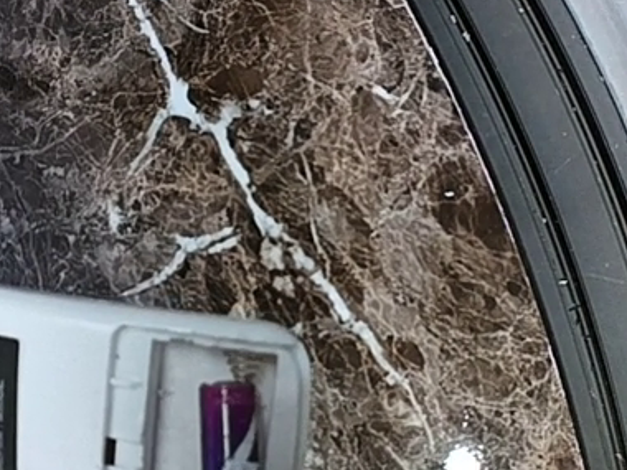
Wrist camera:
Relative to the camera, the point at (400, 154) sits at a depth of 8.9 inches.
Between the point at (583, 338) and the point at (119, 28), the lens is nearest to the point at (583, 338).
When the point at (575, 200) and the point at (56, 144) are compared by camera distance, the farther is the point at (56, 144).
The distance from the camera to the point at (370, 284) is 9.2 inches.
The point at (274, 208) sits 9.6 inches from the camera.
